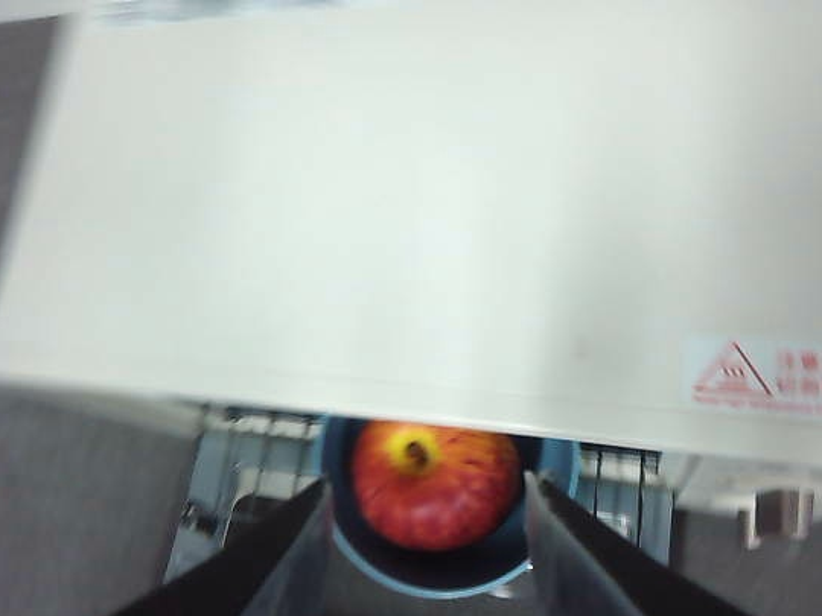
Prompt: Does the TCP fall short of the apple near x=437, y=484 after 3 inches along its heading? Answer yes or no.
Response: Yes.

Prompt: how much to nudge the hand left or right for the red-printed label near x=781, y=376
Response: 4.0 inches to the right.

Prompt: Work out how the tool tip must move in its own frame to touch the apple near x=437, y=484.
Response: 0.1 inches to the right, 3.0 inches down, 5.1 inches forward.

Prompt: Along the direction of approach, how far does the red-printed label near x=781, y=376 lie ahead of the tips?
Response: 2.8 inches.

